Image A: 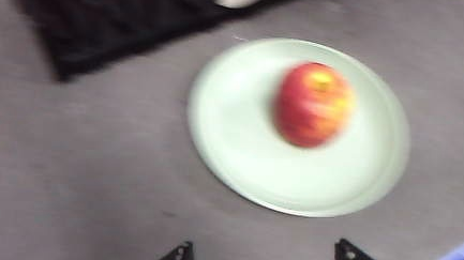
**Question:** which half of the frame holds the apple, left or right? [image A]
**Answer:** right

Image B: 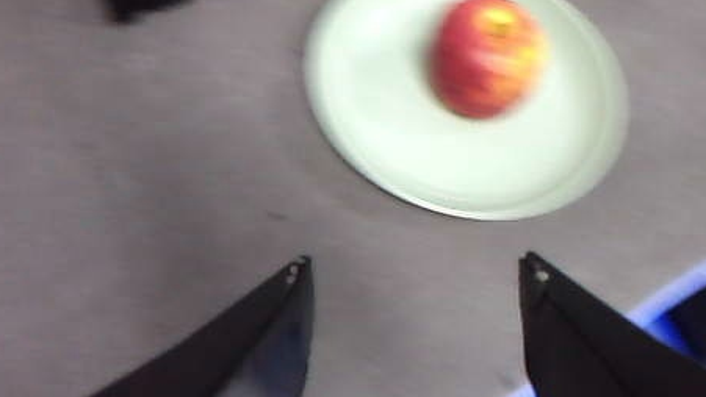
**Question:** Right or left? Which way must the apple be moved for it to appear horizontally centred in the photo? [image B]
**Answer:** left

